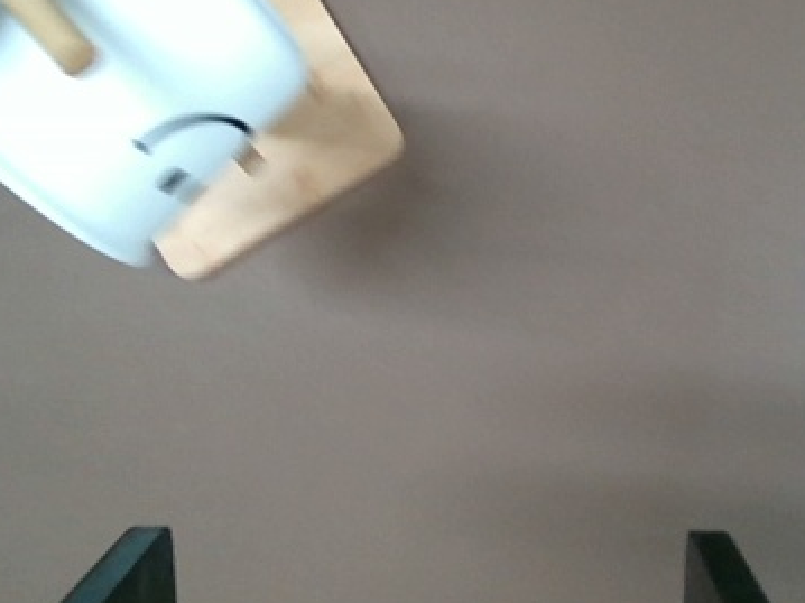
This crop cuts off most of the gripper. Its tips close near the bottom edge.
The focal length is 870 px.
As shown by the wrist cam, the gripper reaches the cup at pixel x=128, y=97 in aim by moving up.
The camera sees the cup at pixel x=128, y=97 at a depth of 243 millimeters.
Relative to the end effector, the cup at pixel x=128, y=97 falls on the left.
